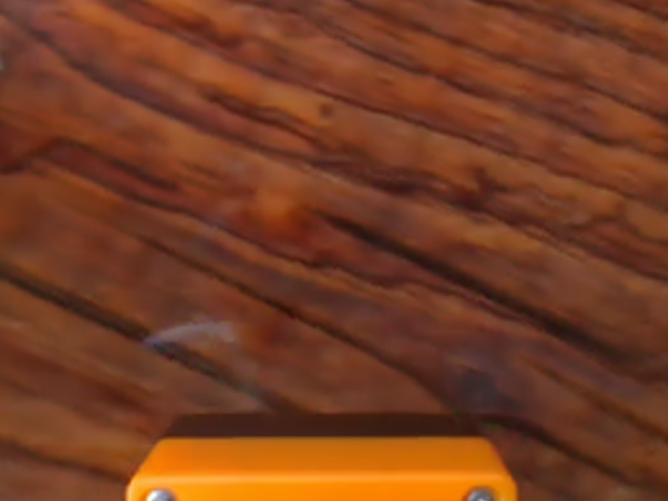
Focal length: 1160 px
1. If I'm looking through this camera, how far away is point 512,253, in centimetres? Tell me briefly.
It's about 57.2 centimetres away.
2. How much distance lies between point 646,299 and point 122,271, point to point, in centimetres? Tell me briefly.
Approximately 25.9 centimetres.
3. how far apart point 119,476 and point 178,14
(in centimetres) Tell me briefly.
22.5 centimetres or so.
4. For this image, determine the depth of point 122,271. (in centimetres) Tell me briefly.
Roughly 56.0 centimetres.
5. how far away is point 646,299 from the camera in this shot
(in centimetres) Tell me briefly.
Close to 57.7 centimetres.
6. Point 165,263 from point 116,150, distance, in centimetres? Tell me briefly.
About 5.9 centimetres apart.
